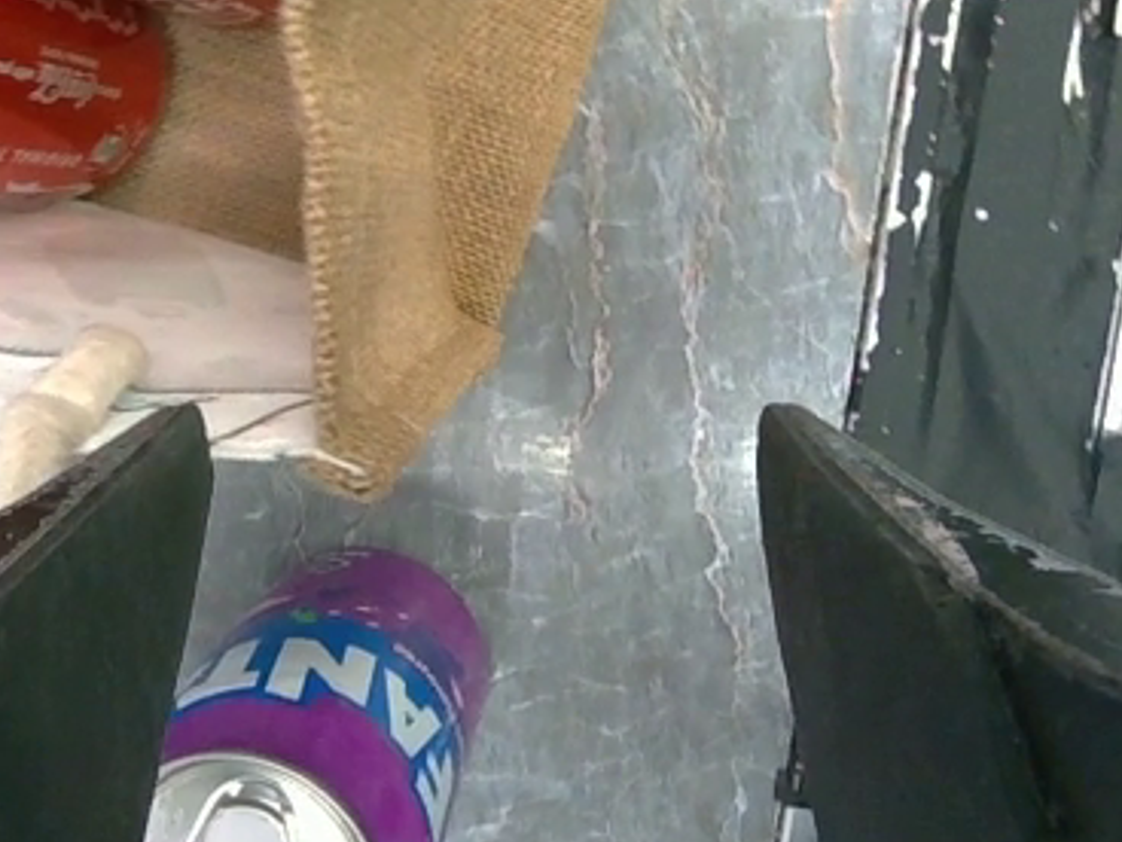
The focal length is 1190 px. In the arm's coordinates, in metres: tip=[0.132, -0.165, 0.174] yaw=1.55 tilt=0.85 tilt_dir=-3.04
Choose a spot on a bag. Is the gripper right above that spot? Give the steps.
Bag: pixel (376, 141)
Going straight down, the gripper lands at: (566, 318)
Error right in the picture ≈ -0.021 m
Error up in the picture ≈ 0.038 m
Picture right, in the arm's axes = (cos(yaw), sin(yaw)) = (cos(1.55), sin(1.55)) = (0.021, 1.000)
Picture up, in the arm's axes = (-sin(yaw), cos(yaw)) = (-1.000, 0.021)
Move = error right × picture right + error up × picture up = -0.021 × (0.021, 1.000) + 0.038 × (-1.000, 0.021) = (-0.038, -0.020) m
Target = tip + move = (0.132, -0.165) + (-0.038, -0.020) = (0.094, -0.185) m
Length of the move = √((-0.038)² + (-0.020)²) = 0.043 m
Lined up (within 0.02 m)? 0.043 ≥ 0.02, so no
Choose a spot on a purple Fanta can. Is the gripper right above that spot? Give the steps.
Purple Fanta can: pixel (315, 742)
Going straight down, the gripper lands at: (566, 318)
Error right in the picture ≈ -0.038 m
Error up in the picture ≈ -0.068 m
Picture right, in the arm's axes = (cos(yaw), sin(yaw)) = (cos(1.55), sin(1.55)) = (0.021, 1.000)
Picture up, in the arm's axes = (-sin(yaw), cos(yaw)) = (-1.000, 0.021)
Move = error right × picture right + error up × picture up = -0.038 × (0.021, 1.000) + (-0.068) × (-1.000, 0.021) = (0.067, -0.039) m
Target = tip + move = (0.132, -0.165) + (0.067, -0.039) = (0.199, -0.204) m
Length of the move = √(0.067² + (-0.039)²) = 0.078 m
Lined up (within 0.02 m)? 0.078 ≥ 0.02, so no
